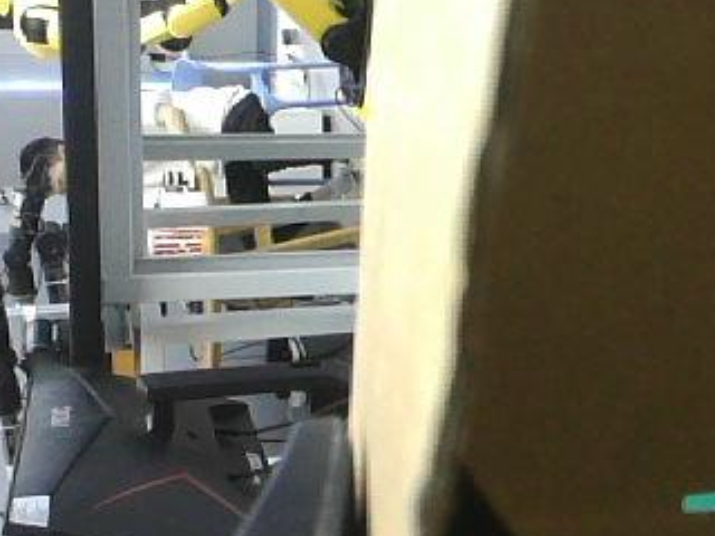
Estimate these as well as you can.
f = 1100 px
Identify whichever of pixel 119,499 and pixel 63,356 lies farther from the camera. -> In this photo, of pixel 119,499 and pixel 63,356, the more distant one is pixel 63,356.
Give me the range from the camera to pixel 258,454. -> Measured from the camera, pixel 258,454 is 165 cm away.
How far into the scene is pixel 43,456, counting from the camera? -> Pixel 43,456 is at a depth of 156 cm.
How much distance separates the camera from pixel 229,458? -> Pixel 229,458 is at a depth of 161 cm.
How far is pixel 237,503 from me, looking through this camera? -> The photo places pixel 237,503 at a depth of 150 cm.
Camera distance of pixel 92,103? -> From where the picture was taken, pixel 92,103 is about 166 cm away.
